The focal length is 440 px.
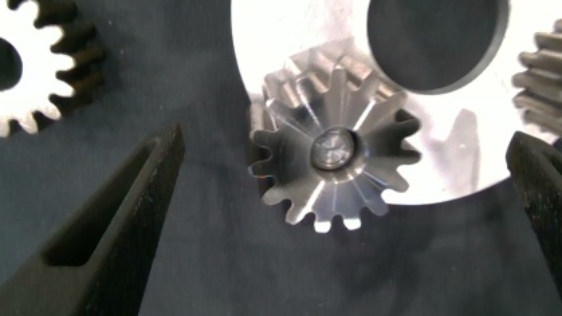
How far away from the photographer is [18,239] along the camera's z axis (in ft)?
0.548

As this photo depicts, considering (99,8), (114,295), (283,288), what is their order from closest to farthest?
(114,295) < (99,8) < (283,288)

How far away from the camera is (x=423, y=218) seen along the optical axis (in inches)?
7.02

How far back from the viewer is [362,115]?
0.386ft

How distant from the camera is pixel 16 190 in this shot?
16.0 centimetres

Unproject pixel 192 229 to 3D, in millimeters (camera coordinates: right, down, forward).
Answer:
(-34, 28, 172)

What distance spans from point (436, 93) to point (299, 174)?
0.225 feet

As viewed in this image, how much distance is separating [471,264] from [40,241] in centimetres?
17.7

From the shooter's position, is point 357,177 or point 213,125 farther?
point 213,125

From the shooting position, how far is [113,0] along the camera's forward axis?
5.52 inches

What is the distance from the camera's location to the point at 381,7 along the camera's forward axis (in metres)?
0.147

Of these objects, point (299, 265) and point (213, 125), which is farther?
point (299, 265)

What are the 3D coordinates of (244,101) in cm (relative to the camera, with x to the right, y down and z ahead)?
(-1.2, -2.0, 15.4)

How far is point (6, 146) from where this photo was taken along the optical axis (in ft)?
0.507

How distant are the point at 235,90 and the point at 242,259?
7.0cm

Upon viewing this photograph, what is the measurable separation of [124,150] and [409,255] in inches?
4.82

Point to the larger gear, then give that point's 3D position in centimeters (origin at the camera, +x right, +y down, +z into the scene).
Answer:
(334,149), at (1.6, -0.3, 12.5)

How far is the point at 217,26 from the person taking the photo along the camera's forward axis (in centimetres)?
14.5
